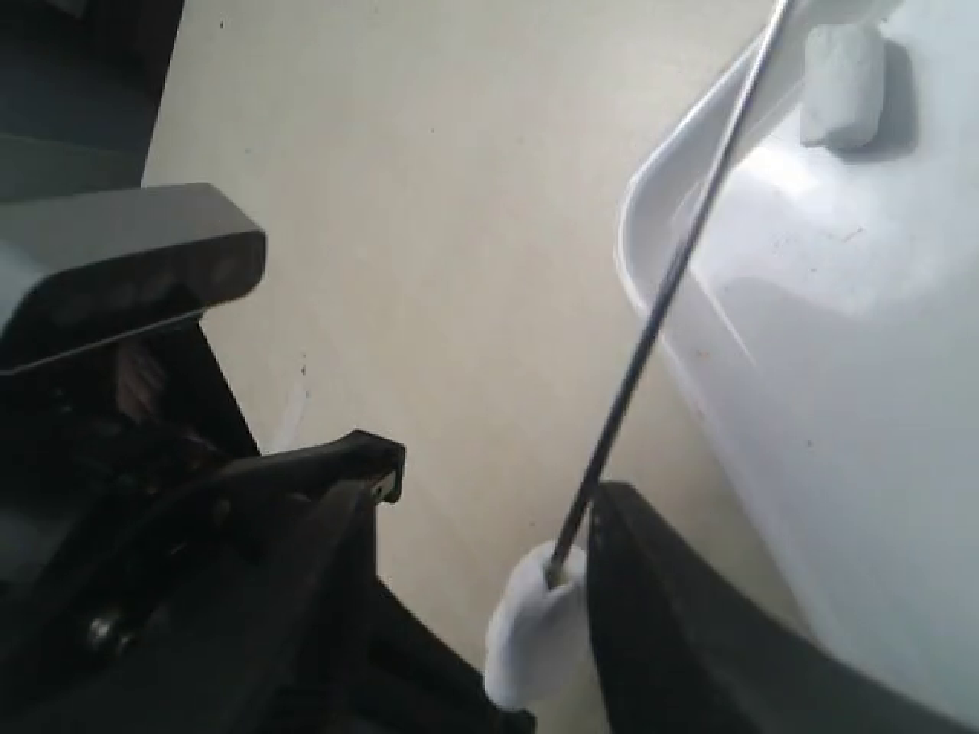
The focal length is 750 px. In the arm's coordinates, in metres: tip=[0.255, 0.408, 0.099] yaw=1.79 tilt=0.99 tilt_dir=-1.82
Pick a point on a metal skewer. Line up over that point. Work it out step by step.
Metal skewer: pixel (657, 314)
Where the gripper would land: (840, 479)
Offset right in the picture ≈ -0.049 m
Offset up in the picture ≈ 0.043 m
Picture right, in the arm's axes = (cos(yaw), sin(yaw)) = (cos(1.79), sin(1.79)) = (-0.217, 0.976)
Picture up, in the arm's axes = (-sin(yaw), cos(yaw)) = (-0.976, -0.217)
Move = offset right * picture right + offset up * picture up = -0.049 * (-0.217, 0.976) + 0.043 * (-0.976, -0.217) = (-0.031, -0.057) m
New position = tip + move = (0.255, 0.408) + (-0.031, -0.057) = (0.224, 0.351) m
Distance to move = sqrt((-0.031)^2 + (-0.057)^2) = 0.065 m
Lined up to begin with (within 0.02 m)? 0.065 >= 0.02, so no
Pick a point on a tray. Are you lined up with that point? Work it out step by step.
Tray: pixel (857, 384)
Where the gripper would land: (840, 479)
Offset right in the picture ≈ 0.003 m
Offset up in the picture ≈ 0.024 m
Picture right, in the arm's axes = (cos(yaw), sin(yaw)) = (cos(1.79), sin(1.79)) = (-0.217, 0.976)
Picture up, in the arm's axes = (-sin(yaw), cos(yaw)) = (-0.976, -0.217)
Move = offset right * picture right + offset up * picture up = 0.003 * (-0.217, 0.976) + 0.024 * (-0.976, -0.217) = (-0.024, -0.002) m
New position = tip + move = (0.255, 0.408) + (-0.024, -0.002) = (0.231, 0.406) m
Distance to move = sqrt((-0.024)^2 + (-0.002)^2) = 0.024 m
Lined up (within 0.02 m)? 0.024 >= 0.02, so no
